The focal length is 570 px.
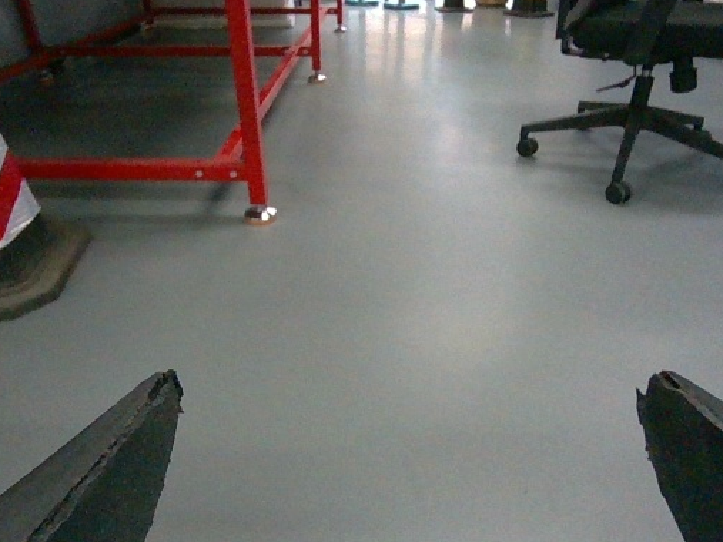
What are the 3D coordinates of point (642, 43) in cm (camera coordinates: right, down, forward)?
(68.0, -55.2, 137.0)

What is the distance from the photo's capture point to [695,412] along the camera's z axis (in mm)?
85

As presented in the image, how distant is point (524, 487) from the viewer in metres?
0.769

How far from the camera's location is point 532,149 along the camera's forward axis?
1789 mm

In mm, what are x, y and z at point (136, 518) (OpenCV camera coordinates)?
(-35, 38, 88)

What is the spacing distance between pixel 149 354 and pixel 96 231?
20.39 inches

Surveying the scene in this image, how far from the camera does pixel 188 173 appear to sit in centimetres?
134.4

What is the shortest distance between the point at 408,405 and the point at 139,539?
2.697ft

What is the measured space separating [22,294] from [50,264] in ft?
0.352

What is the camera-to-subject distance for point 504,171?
1689 millimetres

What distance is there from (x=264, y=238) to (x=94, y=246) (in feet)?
1.270

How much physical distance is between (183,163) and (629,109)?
127.8 centimetres

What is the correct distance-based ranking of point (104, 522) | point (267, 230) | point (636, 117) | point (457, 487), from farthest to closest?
point (636, 117), point (267, 230), point (457, 487), point (104, 522)

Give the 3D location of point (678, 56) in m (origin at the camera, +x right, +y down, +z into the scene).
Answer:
(0.778, -0.529, 1.392)

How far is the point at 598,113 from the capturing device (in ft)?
5.619

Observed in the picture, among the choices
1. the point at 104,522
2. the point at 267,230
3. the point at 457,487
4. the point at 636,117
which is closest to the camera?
the point at 104,522

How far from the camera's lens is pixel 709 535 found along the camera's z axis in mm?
84

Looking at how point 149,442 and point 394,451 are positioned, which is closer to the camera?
point 149,442

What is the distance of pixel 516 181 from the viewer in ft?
5.335

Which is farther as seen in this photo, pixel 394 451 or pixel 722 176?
pixel 722 176

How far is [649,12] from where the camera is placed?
1.332 metres

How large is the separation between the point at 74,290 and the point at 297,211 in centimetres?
55.0
